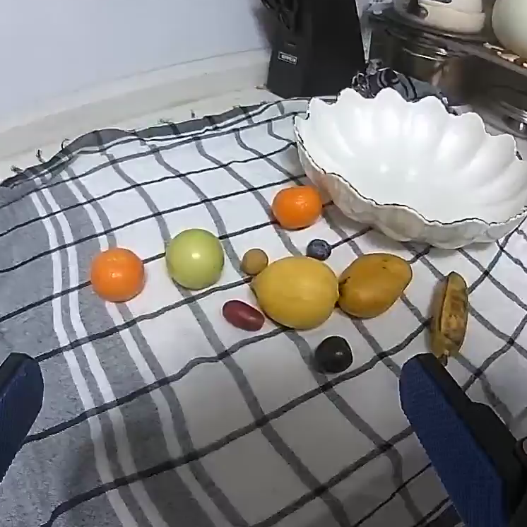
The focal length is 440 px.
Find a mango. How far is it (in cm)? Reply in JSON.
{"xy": [375, 283], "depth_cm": 32.0}
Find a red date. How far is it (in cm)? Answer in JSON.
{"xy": [242, 315], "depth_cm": 32.7}
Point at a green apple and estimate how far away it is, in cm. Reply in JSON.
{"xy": [195, 258], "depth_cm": 34.4}
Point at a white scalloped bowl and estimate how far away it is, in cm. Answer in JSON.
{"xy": [417, 170], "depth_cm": 50.5}
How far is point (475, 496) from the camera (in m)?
0.060
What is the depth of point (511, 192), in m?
0.412
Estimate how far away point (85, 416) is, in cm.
27.3
